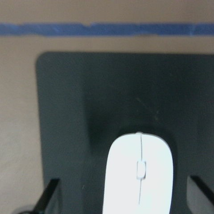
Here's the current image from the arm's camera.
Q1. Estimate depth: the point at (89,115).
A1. 0.175 metres

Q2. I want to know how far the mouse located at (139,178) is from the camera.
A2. 0.166 metres

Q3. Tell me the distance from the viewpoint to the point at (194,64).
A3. 0.173 metres

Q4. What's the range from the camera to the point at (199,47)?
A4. 0.171 metres

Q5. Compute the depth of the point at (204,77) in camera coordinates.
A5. 0.176 metres

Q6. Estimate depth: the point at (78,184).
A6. 0.188 metres

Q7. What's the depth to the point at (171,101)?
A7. 0.178 metres

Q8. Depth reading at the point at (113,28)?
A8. 0.163 metres

